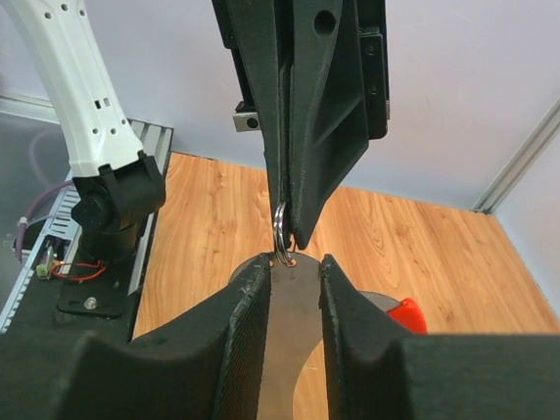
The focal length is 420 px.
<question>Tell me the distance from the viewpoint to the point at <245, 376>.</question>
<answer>0.094 metres</answer>
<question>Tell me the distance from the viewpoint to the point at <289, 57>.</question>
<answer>0.159 metres</answer>
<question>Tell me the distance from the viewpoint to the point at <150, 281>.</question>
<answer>0.550 metres</answer>
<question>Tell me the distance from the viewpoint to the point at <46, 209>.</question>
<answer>0.585 metres</answer>
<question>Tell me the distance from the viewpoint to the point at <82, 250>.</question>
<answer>0.535 metres</answer>
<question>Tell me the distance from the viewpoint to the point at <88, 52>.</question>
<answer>0.428 metres</answer>
